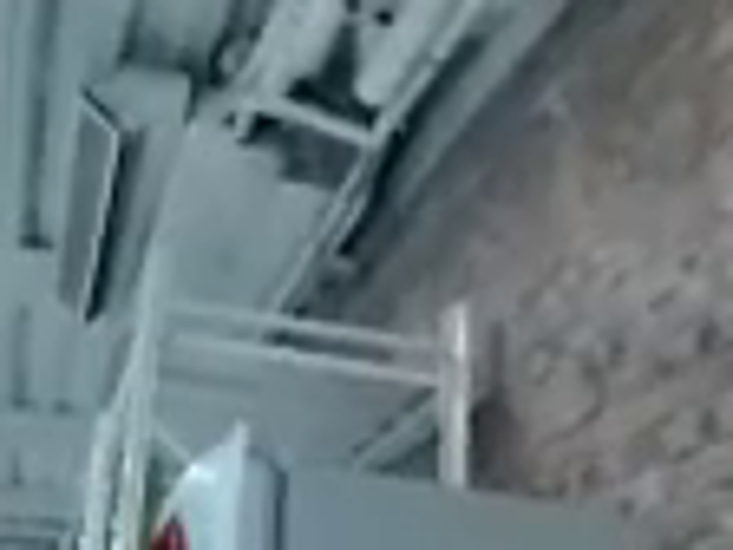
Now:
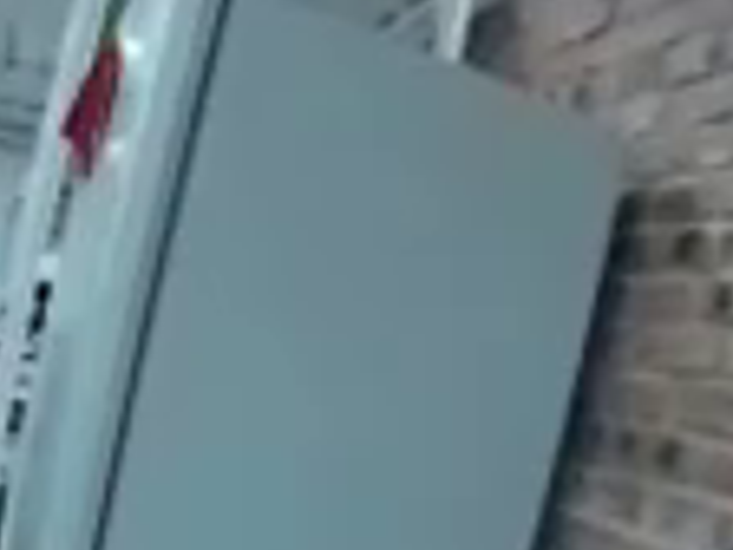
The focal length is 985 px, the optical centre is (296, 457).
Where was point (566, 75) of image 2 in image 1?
[569, 459]
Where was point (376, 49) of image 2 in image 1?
[417, 492]
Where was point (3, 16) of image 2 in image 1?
[8, 445]
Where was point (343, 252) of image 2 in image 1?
out of view
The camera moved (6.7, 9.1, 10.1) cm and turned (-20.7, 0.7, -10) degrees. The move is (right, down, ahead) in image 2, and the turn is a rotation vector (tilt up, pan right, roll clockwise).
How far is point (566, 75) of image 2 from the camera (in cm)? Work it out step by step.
Same point in image 1: (569, 459)
Lens distortion: too large to triangulate
Depth ≈ 137.4 cm
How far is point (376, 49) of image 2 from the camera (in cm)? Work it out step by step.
Same point in image 1: (417, 492)
Lens distortion: too large to triangulate
Depth ≈ 95.9 cm
